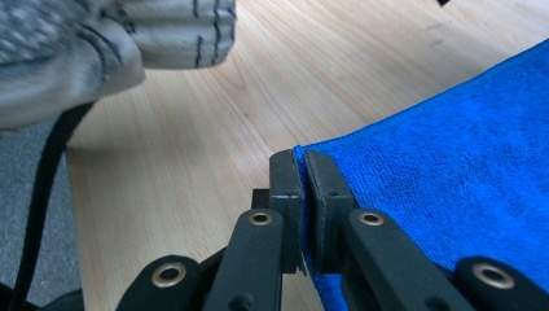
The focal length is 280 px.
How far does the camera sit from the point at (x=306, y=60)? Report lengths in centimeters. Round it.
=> 23 cm
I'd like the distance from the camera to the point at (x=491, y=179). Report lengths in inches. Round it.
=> 6 in
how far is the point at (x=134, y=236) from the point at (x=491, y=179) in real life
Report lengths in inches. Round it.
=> 8 in
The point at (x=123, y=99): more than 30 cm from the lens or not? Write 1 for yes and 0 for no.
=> 0
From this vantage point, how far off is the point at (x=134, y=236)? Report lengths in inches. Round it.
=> 6 in
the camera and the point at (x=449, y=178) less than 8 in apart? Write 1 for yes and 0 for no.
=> 1
